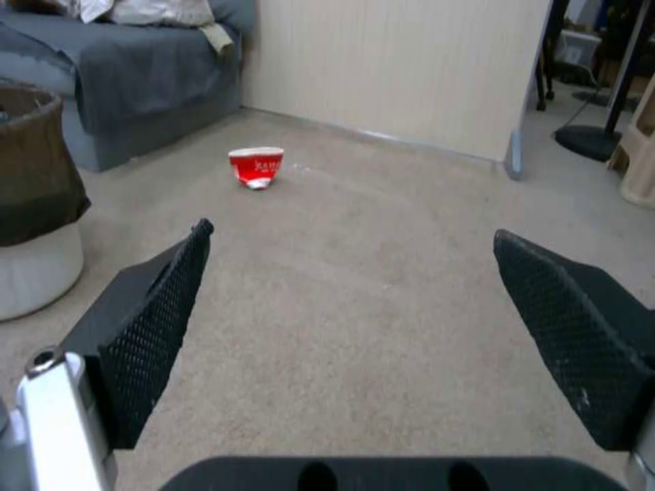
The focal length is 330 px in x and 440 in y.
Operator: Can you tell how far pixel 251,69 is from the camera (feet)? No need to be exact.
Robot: Its depth is about 5 feet.
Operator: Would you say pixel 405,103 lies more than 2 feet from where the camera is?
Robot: yep
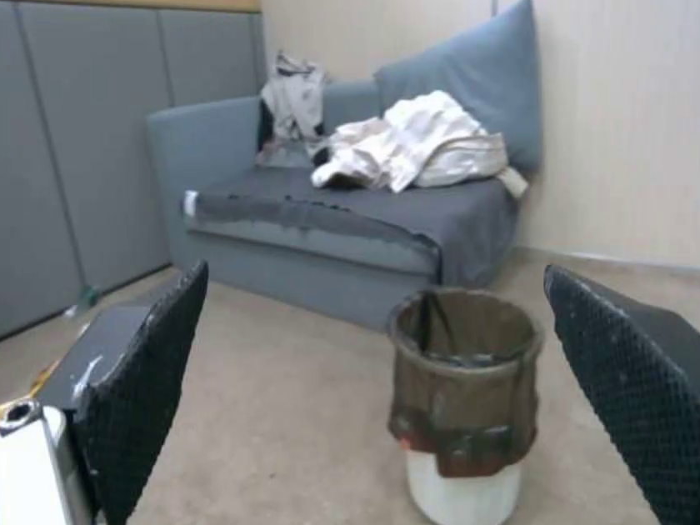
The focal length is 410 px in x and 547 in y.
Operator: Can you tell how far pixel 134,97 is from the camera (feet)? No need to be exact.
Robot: Its depth is about 6 feet.
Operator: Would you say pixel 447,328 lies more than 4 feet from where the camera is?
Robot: nope
